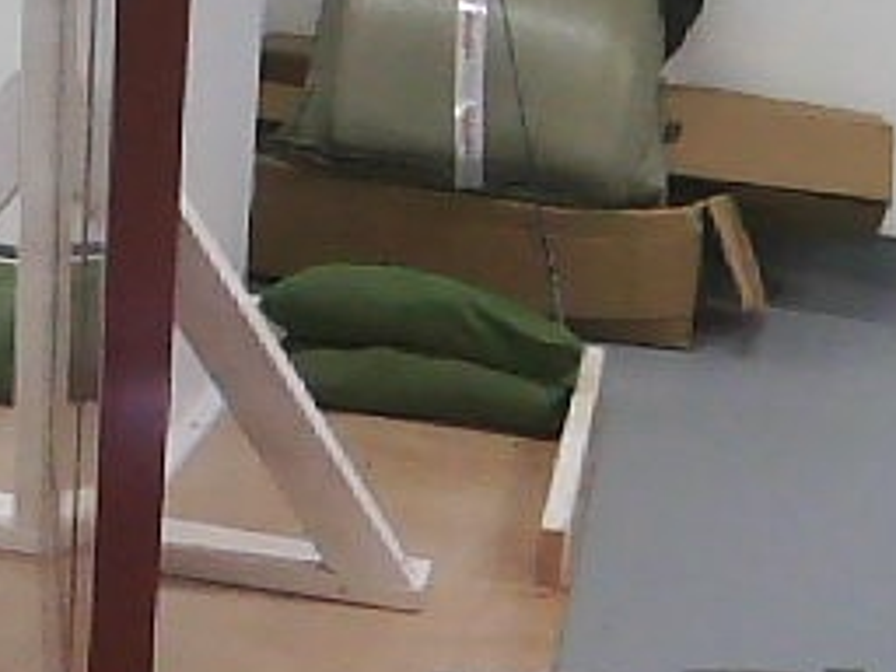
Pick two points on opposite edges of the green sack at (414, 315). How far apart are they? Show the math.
Real span ≈ 45.6 cm
Edge pixels: (268, 293), (579, 341)
Span in pixels = √((579 − 268)² + (341 − 293)²) = 315 px
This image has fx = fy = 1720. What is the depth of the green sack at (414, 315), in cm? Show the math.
Distance = focal length × real span ÷ span in pixels = 1720 × 45.6 ÷ 315 = 249.0 cm
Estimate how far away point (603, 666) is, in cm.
197.5
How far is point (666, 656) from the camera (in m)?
2.01
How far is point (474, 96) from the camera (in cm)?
283.3
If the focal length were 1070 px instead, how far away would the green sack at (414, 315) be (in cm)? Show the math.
Distance = focal length × real span ÷ span in pixels = 1070 × 45.6 ÷ 315 = 154.9 cm
